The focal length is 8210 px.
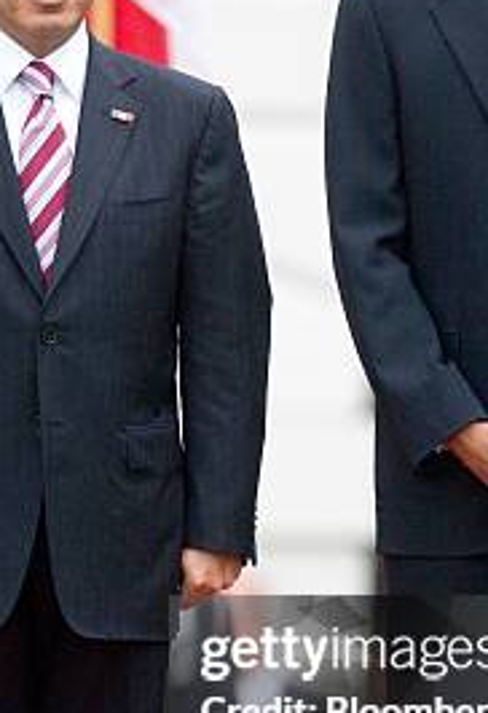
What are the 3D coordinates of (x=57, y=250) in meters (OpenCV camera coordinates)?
(-0.27, -0.15, 11.97)

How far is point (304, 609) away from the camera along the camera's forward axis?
42.3 feet

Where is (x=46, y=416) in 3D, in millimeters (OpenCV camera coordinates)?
(-286, 88, 11920)

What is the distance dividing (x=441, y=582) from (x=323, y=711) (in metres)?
0.67

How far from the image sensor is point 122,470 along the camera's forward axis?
12.0 meters

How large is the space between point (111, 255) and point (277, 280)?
11188 millimetres

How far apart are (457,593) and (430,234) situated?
1.76ft

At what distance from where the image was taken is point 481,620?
1216 cm

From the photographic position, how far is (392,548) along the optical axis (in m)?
12.2

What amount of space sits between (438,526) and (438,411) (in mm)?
233

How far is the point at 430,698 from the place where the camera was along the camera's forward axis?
12318 millimetres

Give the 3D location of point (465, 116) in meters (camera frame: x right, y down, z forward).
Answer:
(0.33, -0.36, 12.16)

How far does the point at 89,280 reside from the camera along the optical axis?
1196 centimetres

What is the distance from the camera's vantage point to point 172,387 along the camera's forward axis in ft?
39.7

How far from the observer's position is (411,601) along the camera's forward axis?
12.2 metres

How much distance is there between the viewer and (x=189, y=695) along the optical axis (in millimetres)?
13067

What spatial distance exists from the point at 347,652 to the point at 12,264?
1024 mm

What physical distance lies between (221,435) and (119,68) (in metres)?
0.61
